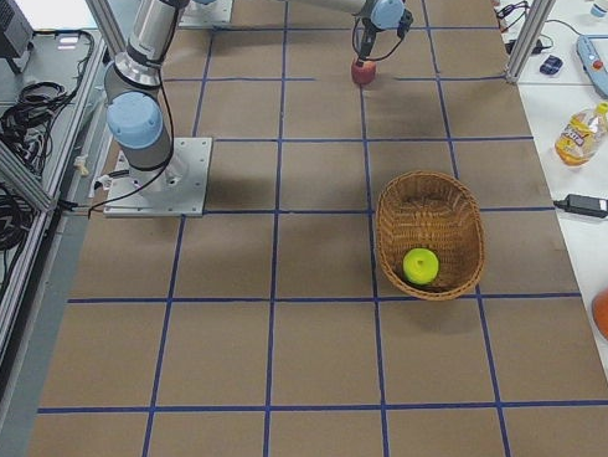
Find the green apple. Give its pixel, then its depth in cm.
(421, 266), 100.8 cm
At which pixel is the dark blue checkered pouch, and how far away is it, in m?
(551, 65), 1.520 m
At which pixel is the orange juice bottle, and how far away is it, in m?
(585, 129), 1.264 m
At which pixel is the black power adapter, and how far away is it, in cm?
(587, 205), 125.4 cm
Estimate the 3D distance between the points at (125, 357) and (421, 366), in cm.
64.2
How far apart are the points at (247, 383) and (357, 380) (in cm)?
23.4
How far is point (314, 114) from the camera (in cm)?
134.5
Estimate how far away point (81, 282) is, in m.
1.085
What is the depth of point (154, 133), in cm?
104.3
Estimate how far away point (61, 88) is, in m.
2.305
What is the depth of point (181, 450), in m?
0.910
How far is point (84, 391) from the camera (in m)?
0.961
